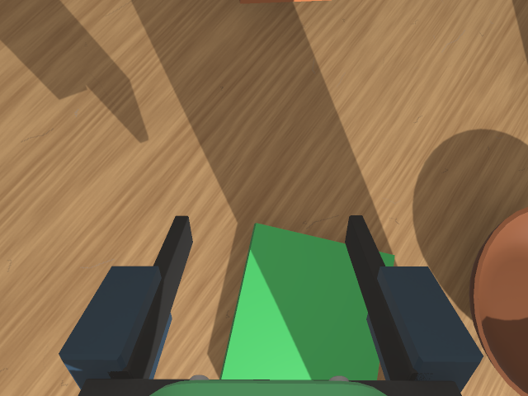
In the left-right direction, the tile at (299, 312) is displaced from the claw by 2 cm right.
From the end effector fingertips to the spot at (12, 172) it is 15 cm.
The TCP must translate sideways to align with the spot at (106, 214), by 9 cm left.
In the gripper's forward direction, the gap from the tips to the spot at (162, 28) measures 10 cm.
